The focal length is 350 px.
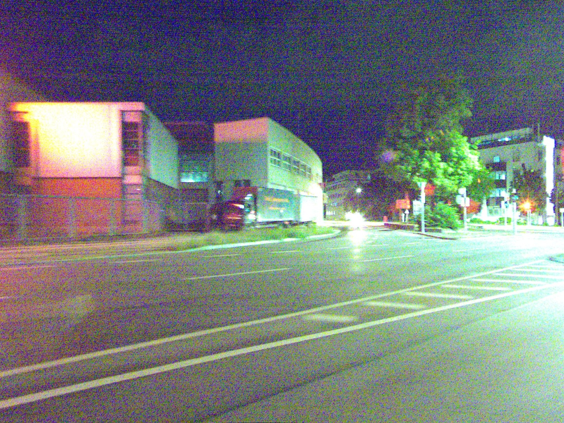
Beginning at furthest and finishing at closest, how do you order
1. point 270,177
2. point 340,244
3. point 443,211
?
point 270,177 > point 443,211 > point 340,244

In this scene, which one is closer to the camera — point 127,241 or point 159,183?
point 127,241

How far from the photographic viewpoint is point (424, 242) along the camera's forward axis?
18279mm

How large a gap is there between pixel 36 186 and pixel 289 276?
25.2m

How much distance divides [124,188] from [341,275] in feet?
74.3

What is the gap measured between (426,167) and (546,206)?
210 ft

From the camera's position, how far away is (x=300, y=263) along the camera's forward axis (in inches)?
395

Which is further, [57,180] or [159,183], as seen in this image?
[159,183]

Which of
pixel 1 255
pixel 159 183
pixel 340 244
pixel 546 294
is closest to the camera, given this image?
pixel 546 294

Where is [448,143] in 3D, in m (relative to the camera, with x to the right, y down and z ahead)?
(15.24, -5.97, 32.77)

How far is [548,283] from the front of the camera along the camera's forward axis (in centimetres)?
801

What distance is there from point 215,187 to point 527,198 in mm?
59973

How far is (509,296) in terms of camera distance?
259 inches

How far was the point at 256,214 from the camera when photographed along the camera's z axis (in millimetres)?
29120

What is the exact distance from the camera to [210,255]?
1172 cm

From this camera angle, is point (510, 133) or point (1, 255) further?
point (510, 133)

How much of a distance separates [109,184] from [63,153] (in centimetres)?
397

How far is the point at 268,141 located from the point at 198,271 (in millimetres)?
30783

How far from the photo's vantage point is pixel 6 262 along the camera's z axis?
8.82 m

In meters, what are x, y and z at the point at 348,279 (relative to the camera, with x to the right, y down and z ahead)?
(1.49, 1.47, 7.89)

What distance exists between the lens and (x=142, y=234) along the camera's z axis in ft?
72.6

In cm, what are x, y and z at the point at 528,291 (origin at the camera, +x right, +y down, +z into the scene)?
(484, 152, 705)

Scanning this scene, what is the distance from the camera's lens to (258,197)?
96.9 feet
